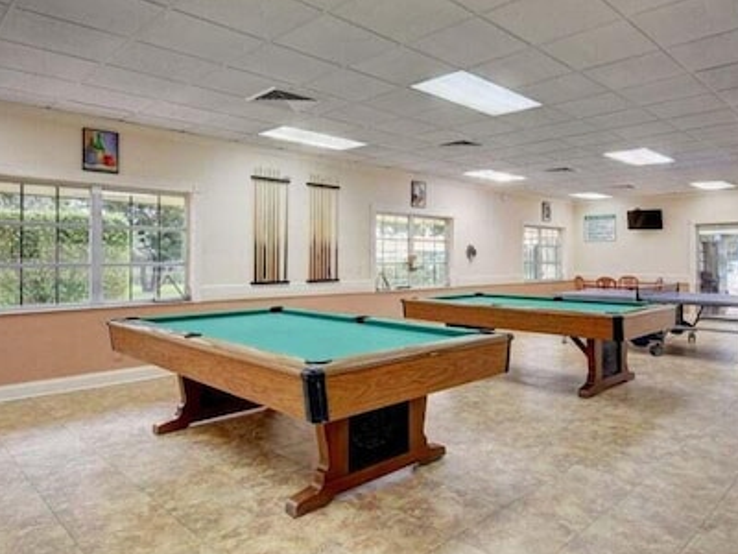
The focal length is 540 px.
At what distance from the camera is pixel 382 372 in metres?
2.58

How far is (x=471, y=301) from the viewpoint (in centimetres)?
611

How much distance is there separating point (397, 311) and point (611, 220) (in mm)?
5899

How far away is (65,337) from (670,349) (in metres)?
6.96

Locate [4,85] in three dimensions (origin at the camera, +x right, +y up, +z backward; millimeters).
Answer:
(-2837, 1519, -4637)

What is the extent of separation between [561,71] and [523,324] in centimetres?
236

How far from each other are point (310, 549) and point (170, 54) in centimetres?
318

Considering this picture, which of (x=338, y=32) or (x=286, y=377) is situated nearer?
(x=286, y=377)

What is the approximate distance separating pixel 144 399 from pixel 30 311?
4.46 ft

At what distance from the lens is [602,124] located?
5.16 m

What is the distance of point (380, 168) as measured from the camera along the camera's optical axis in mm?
7891

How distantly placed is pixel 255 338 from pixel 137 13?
1987 mm

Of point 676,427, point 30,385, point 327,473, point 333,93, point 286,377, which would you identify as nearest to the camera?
point 286,377

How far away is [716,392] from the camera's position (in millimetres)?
4630

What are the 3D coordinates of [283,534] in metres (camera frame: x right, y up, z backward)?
(-0.37, -1.16, -2.56)

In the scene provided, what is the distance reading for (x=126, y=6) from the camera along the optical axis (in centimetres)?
310

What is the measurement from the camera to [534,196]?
1059cm

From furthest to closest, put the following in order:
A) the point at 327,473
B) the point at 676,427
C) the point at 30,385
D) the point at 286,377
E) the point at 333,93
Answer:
the point at 30,385 > the point at 333,93 > the point at 676,427 > the point at 327,473 > the point at 286,377

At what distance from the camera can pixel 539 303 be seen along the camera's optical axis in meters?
5.86

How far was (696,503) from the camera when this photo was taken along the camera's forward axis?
8.51 feet

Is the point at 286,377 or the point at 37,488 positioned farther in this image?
the point at 37,488

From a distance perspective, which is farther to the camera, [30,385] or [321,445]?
[30,385]

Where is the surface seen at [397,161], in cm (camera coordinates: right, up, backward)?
(42, 160, -743)
